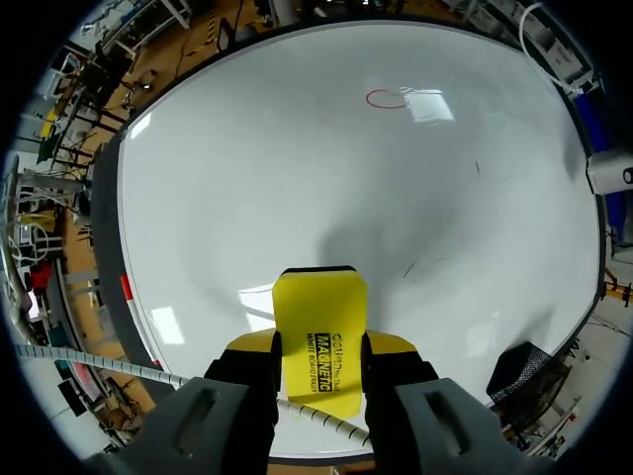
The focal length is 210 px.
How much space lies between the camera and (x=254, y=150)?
17.5 centimetres

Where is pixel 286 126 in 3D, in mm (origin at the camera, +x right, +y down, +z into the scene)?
(-33, -108, 172)

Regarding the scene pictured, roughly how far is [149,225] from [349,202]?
0.770 ft

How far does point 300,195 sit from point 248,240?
61 mm

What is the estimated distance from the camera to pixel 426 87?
0.513 ft

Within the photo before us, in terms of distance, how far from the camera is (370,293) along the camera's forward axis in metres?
0.171

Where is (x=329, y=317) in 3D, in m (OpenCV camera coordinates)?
(0.004, 0.036, 0.096)

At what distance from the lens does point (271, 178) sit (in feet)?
0.574

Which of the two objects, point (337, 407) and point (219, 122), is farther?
point (219, 122)

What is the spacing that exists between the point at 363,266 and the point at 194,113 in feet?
0.843

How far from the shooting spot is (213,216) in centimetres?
18.2

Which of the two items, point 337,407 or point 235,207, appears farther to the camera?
point 235,207

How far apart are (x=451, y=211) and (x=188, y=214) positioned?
258mm

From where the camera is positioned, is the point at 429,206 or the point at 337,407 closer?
the point at 337,407

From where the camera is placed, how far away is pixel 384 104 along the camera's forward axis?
16.2 cm

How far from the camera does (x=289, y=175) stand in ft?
0.569

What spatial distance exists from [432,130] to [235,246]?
0.715 ft

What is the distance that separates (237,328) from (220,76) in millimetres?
296

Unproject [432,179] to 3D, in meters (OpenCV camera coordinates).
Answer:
(0.099, -0.056, 0.162)

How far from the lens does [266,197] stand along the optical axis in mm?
176

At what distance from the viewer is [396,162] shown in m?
0.164
